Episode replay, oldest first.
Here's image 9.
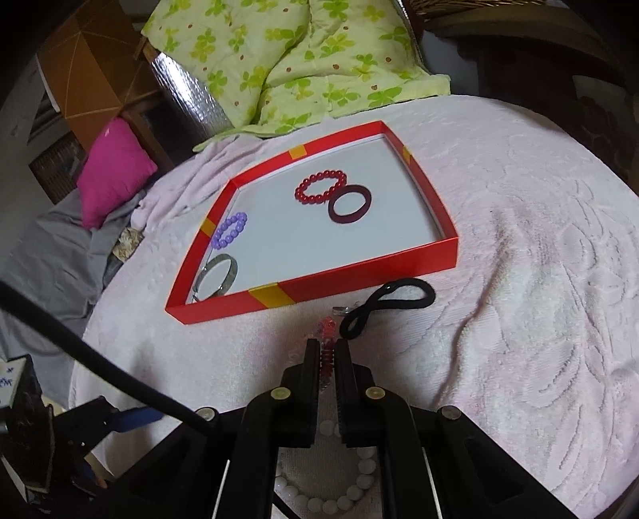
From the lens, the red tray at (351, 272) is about 15.9 centimeters away.
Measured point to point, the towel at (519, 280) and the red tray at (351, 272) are 11.9 centimeters apart.
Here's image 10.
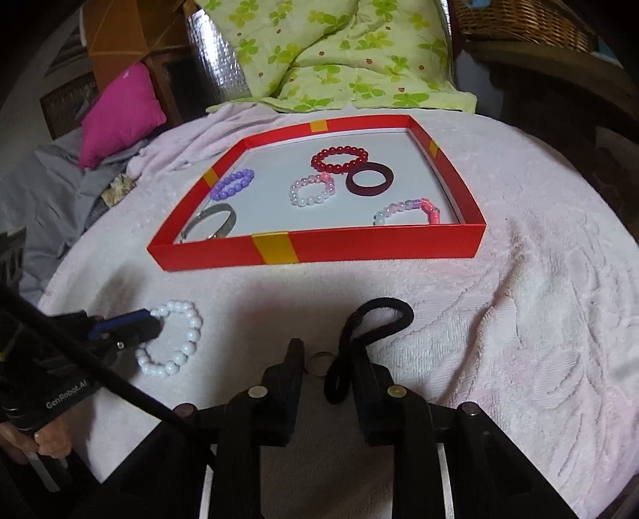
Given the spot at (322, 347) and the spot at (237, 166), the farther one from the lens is the spot at (237, 166).
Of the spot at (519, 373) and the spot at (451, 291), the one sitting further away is the spot at (451, 291).
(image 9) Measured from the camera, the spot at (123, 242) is 55.4 centimeters away.
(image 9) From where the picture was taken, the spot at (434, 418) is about 6.8 centimeters away.
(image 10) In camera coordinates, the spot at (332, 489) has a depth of 8.2 centimeters.
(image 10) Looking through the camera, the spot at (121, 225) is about 31.6 centimeters away.
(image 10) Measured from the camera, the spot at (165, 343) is 14.8 centimeters away.
